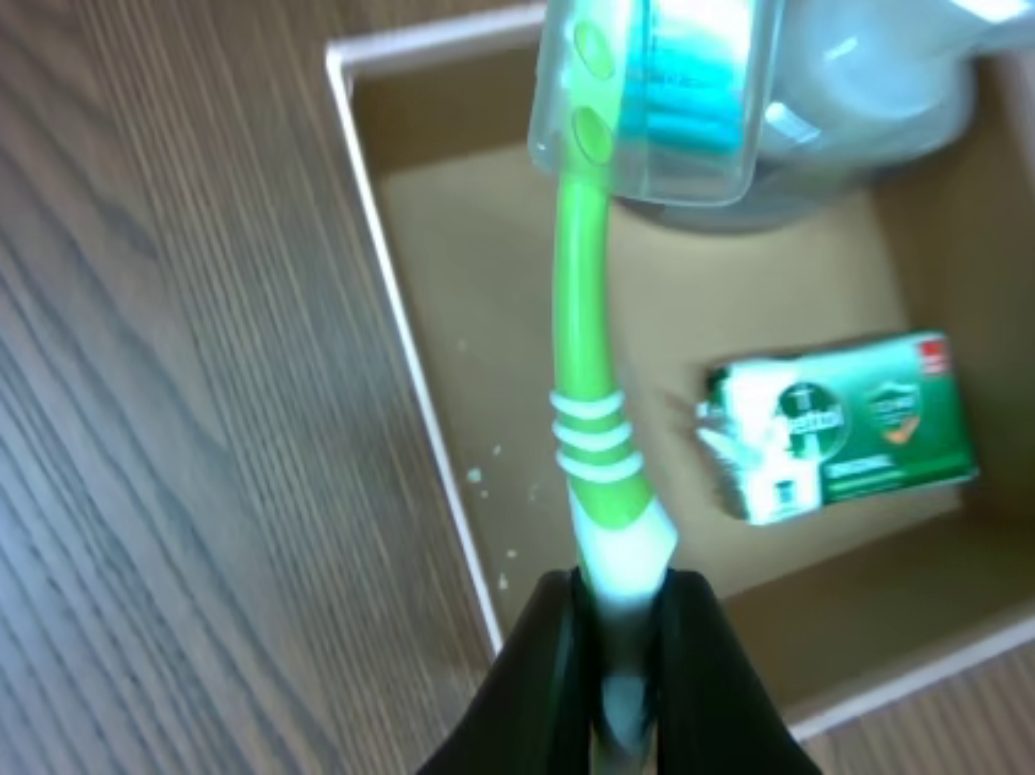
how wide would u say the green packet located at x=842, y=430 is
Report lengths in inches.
2.1in
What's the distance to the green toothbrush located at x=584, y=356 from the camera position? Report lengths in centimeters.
8.8cm
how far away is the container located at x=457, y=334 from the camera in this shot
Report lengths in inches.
11.1in
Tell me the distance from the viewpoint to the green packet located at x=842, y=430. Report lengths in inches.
10.9in
